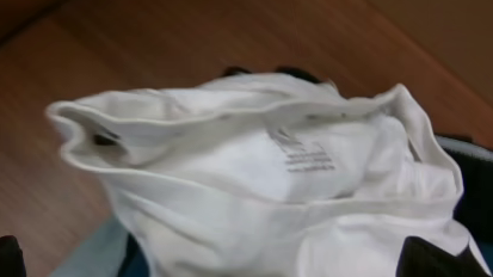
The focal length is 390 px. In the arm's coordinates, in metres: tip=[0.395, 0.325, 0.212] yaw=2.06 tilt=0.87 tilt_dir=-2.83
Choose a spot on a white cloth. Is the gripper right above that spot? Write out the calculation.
White cloth: at (276, 179)
Spot straight below the gripper: (150, 271)
Error right in the image ≈ 0.043 m
Error up in the image ≈ 0.037 m
Image right, in the arm's axes = (cos(yaw), sin(yaw)) = (cos(2.06), sin(2.06)) = (-0.470, 0.883)
Image up, in the arm's axes = (-sin(yaw), cos(yaw)) = (-0.883, -0.470)
Move = error right × image right + error up × image up = 0.043 × (-0.470, 0.883) + 0.037 × (-0.883, -0.470) = (-0.053, 0.021) m
Goal = tip + move = (0.395, 0.325) + (-0.053, 0.021) = (0.342, 0.346) m
Distance to move = √((-0.053)² + 0.021²) = 0.057 m
Lined up (within 0.02 m)? 0.057 ≥ 0.02, so no
